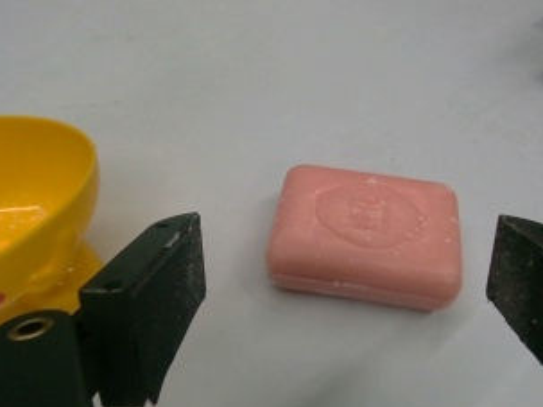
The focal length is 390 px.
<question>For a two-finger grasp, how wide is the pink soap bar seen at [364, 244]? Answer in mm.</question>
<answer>~73 mm.</answer>
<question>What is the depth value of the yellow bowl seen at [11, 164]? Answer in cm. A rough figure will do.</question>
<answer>~15 cm.</answer>
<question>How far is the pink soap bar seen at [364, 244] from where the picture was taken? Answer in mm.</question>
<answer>~150 mm.</answer>
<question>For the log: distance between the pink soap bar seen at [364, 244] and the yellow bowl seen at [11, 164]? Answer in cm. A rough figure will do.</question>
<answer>~14 cm.</answer>
